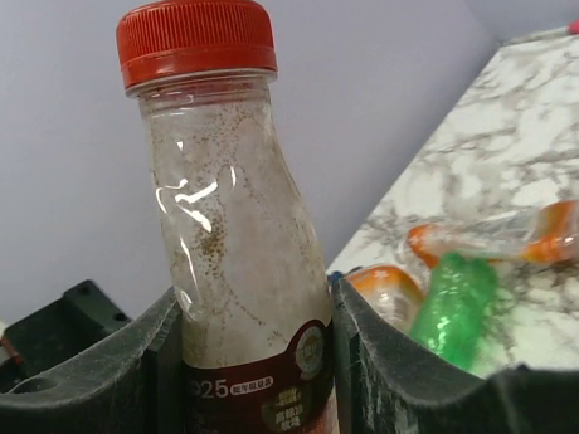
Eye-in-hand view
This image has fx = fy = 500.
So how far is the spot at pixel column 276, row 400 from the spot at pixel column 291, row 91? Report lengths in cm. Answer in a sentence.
A string stretched from the spot at pixel column 276, row 400 to the spot at pixel column 291, row 91 would measure 67.3 centimetres.

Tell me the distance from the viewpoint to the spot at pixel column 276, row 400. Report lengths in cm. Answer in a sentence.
In camera coordinates, the spot at pixel column 276, row 400 has a depth of 11.6 centimetres.

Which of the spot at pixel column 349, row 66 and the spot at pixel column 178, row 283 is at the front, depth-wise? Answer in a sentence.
Of the two, the spot at pixel column 349, row 66 and the spot at pixel column 178, row 283, the one nearest the camera is the spot at pixel column 178, row 283.

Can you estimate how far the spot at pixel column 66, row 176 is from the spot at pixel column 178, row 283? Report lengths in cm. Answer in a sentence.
The real-world distance between the spot at pixel column 178, row 283 and the spot at pixel column 66, row 176 is approximately 61.7 centimetres.

